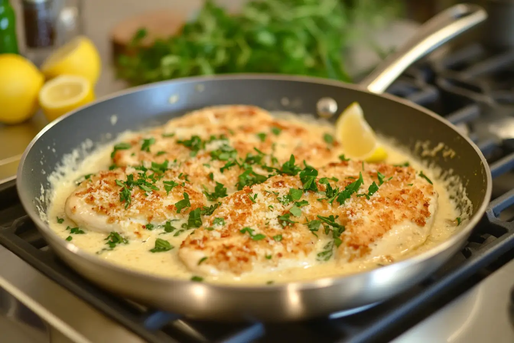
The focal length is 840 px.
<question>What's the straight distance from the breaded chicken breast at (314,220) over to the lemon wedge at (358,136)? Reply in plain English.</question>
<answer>Estimated: 13.0 cm.</answer>
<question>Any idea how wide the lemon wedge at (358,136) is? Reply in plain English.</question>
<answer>I'd say 2.5 cm.</answer>
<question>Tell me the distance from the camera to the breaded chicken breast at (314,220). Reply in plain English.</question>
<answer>Estimated at 52.7 cm.</answer>
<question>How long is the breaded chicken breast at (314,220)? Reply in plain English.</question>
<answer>Probably 16.2 cm.</answer>
